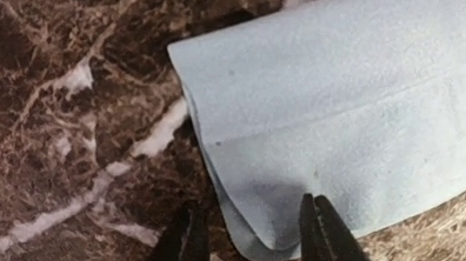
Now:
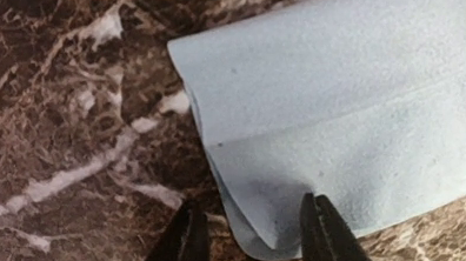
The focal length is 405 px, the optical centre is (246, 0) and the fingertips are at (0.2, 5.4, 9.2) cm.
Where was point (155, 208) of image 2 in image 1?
[134, 246]
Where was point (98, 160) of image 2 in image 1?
[77, 202]
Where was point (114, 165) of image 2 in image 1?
[92, 206]
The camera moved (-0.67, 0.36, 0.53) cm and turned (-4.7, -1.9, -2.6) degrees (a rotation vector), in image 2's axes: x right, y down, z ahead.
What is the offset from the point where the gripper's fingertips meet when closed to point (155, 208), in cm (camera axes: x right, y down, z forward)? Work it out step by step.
Same point in image 1: (134, 246)
Lens distortion: too large to triangulate
Depth by eye ≈ 9.4 cm
Right of the camera ≈ -2.4 cm
Down from the camera ≈ 5.4 cm
Offset = (right, down, depth) - fingertips = (-2.4, 5.4, 9.4) - (0.2, 5.4, 9.2) = (-2.6, 0.0, 0.2) cm
Is that point where the fingertips would close? maybe
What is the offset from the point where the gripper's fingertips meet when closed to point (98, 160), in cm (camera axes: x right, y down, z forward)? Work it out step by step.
Same point in image 1: (77, 202)
Lens distortion: too large to triangulate
Depth by eye ≈ 9.4 cm
Right of the camera ≈ -3.8 cm
Down from the camera ≈ 4.1 cm
Offset = (right, down, depth) - fingertips = (-3.8, 4.1, 9.4) - (0.2, 5.4, 9.2) = (-4.0, -1.3, 0.2) cm
Is that point where the fingertips would close? maybe
